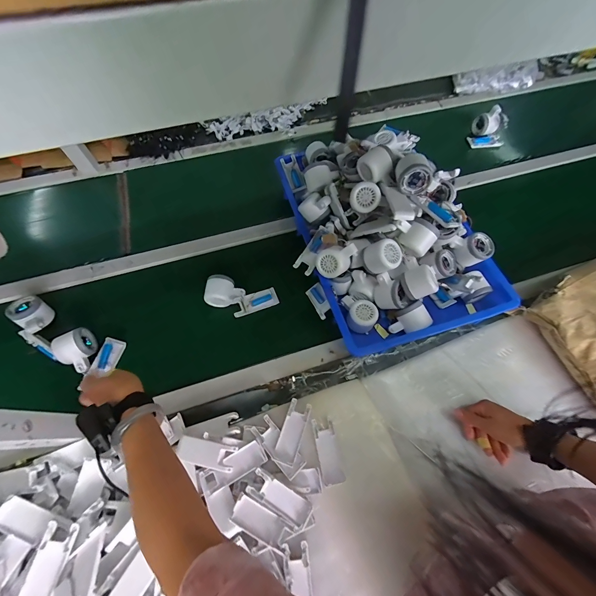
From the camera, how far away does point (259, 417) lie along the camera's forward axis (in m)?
0.518

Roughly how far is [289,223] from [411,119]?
0.695 meters

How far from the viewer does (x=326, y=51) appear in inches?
4.71

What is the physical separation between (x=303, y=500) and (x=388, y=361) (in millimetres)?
295

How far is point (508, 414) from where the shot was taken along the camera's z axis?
0.478 meters

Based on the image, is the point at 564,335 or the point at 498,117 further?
the point at 498,117

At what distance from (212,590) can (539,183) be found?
3.977ft

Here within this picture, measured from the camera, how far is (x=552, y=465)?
0.430m

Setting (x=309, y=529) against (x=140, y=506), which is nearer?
(x=140, y=506)

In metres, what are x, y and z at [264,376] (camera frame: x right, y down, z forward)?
(-0.066, 0.157, 0.557)

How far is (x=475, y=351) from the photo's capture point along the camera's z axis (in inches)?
23.09

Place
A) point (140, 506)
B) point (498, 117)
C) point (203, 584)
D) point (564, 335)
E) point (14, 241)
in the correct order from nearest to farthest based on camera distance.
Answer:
point (203, 584), point (140, 506), point (564, 335), point (14, 241), point (498, 117)

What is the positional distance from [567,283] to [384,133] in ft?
1.656

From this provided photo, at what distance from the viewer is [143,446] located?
1.117 feet

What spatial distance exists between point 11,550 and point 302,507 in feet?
1.322

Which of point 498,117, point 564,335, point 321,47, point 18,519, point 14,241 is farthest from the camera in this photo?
point 498,117

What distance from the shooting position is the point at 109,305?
25.46 inches

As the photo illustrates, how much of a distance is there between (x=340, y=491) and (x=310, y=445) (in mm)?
82

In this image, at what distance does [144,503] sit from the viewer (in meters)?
0.306

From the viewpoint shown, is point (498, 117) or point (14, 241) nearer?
point (14, 241)

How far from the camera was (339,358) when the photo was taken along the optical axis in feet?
1.869

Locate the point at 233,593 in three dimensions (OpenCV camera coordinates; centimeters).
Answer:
(-5.1, 23.1, 21.9)

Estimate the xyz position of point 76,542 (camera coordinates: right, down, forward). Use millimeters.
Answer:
(-312, 343, 392)
